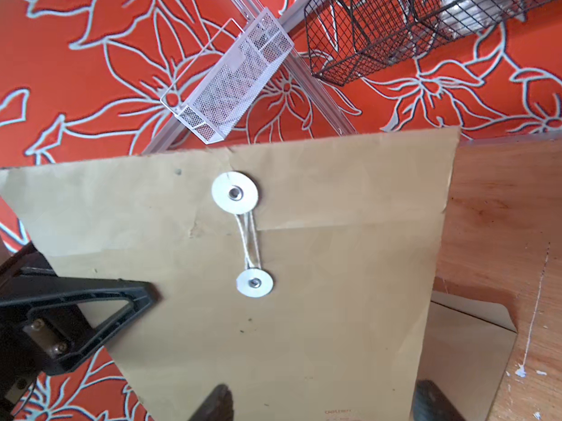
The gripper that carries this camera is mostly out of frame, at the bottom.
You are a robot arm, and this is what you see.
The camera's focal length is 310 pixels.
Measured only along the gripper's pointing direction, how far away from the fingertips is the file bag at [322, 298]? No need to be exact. 11 centimeters
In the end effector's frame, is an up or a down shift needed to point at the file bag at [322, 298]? down
